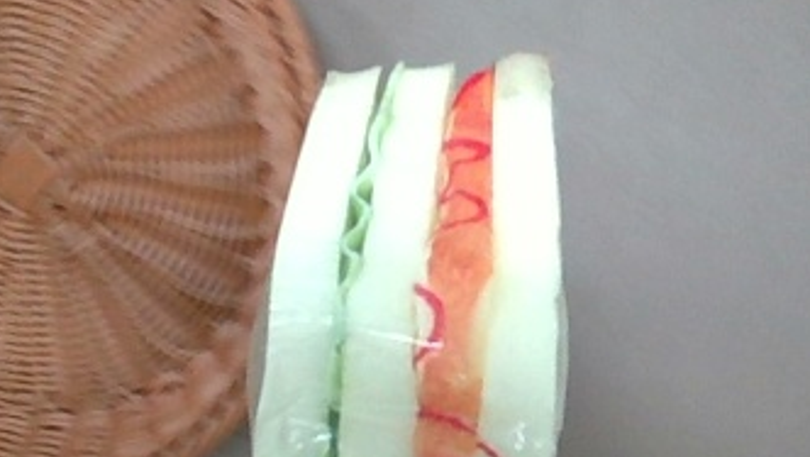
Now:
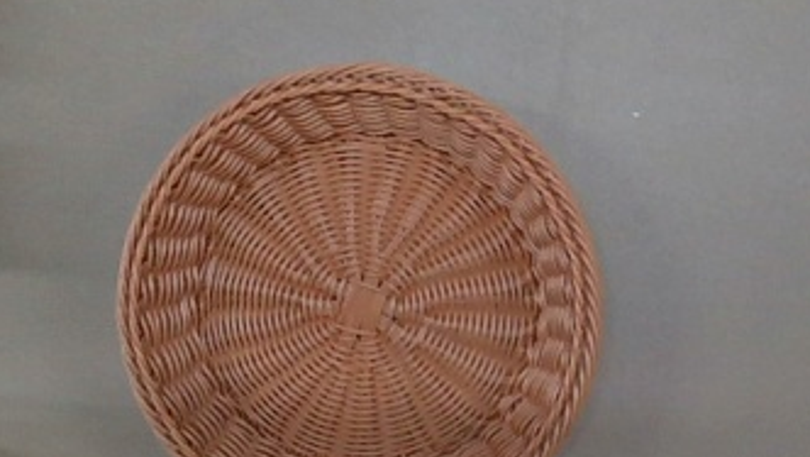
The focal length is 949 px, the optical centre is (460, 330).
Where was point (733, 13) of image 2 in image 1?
[672, 3]
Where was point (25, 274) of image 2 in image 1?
out of view
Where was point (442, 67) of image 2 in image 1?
out of view
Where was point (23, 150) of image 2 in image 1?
out of view
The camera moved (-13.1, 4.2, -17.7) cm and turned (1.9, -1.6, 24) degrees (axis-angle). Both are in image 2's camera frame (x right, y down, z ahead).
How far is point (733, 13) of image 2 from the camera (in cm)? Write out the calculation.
Match in image 1: (672, 3)
Lens distortion: small
Corrected for the turn = (672, 3) rotated by (-1.9, 1.6, -24) degrees = (552, -27)
Parallax in x = 552 - 733 = -181 px
Pixels from centre = 552 - 460 = 92 px
Depth = (focal length × move right - pixels from centre × move ahead) / parallax = (949 × (-13.1) - 92 × (-17.7)) / (-181) = (-12431.9 - (-1628.4)) / (-181) = -10803.5 / (-181) = 59.7 cm
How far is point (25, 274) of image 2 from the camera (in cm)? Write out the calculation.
Match in image 1: out of view, so can't triangulate
Depth ≈ 62.8 cm
